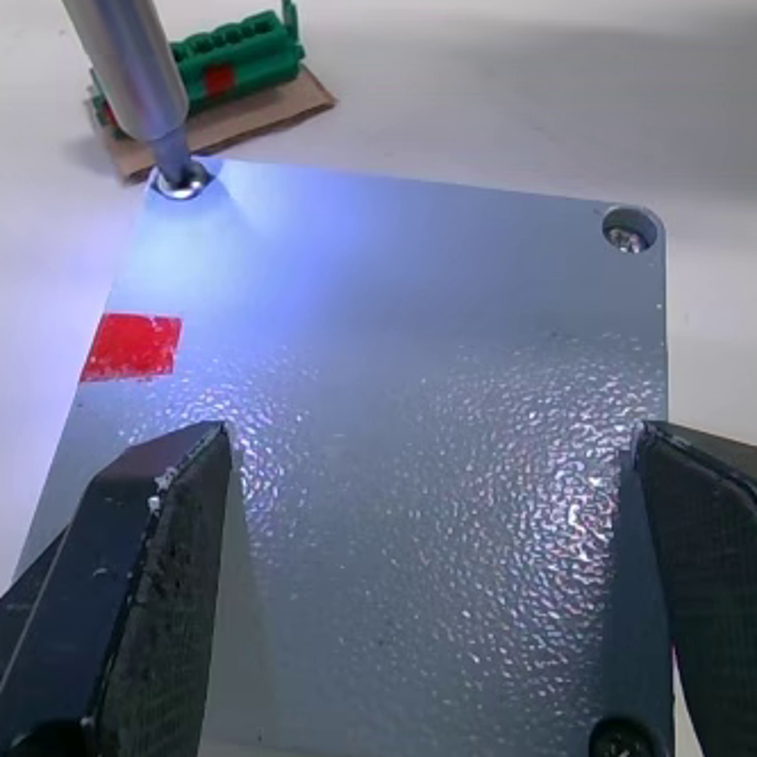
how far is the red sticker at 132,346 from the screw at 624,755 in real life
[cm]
7.2 centimeters
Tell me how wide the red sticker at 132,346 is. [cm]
1.1 centimeters
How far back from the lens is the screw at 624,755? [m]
0.085 meters
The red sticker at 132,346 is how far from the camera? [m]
0.112 meters
